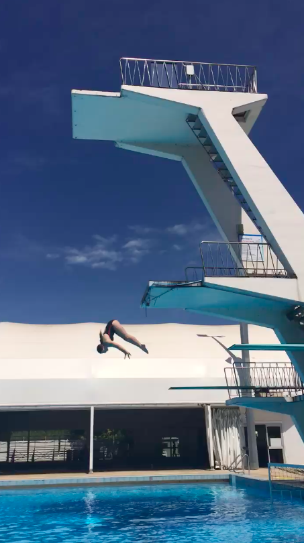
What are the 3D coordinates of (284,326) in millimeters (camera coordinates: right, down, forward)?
(2670, 1118, 9787)

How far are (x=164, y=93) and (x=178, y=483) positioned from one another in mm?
11420

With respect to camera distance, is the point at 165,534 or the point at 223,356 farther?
the point at 223,356

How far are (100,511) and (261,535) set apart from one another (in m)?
4.30

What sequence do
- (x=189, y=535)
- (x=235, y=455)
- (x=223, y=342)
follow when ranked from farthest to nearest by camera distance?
(x=223, y=342) > (x=235, y=455) > (x=189, y=535)

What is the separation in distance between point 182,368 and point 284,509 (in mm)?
8760

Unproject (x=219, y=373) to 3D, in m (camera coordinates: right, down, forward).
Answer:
(2.63, 3.98, 18.83)

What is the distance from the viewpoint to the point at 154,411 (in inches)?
904

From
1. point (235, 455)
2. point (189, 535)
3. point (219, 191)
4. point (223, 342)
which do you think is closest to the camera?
point (189, 535)

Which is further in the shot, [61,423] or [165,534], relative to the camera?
[61,423]

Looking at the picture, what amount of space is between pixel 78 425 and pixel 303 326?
16516 millimetres

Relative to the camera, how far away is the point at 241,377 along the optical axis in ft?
62.7

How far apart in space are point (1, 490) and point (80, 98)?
11333 millimetres

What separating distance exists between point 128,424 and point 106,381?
21.4 feet

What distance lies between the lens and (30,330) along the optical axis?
23.1 m

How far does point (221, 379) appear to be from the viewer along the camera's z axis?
18482 millimetres

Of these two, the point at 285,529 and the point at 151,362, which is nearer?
the point at 285,529

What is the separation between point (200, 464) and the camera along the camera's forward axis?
2133 cm

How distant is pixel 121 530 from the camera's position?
8.79 m

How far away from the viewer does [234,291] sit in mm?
8671

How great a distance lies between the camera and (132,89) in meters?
10.5

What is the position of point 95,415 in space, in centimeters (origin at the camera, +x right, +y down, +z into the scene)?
(-261, 666, 2244)

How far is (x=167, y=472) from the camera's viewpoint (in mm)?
17015
